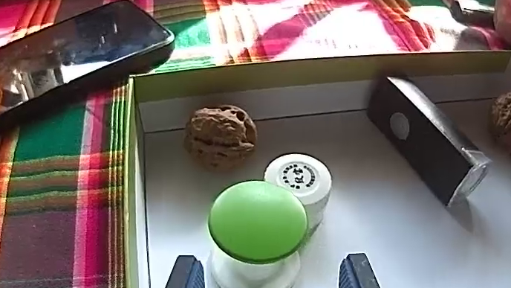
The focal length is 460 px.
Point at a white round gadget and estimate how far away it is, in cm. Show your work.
Location: (300, 173)
Edges: (281, 156), (324, 207)
Size in the image = sqrt((324 - 281)^2 + (207 - 156)^2) = 67 px
Actual size: about 2.7 cm
Distance = focal length * actual size / size in the image = 460 * 2.7 / 67 = 18.5 cm
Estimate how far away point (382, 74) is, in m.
0.221
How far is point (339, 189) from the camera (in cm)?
20.0
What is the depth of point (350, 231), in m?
0.185
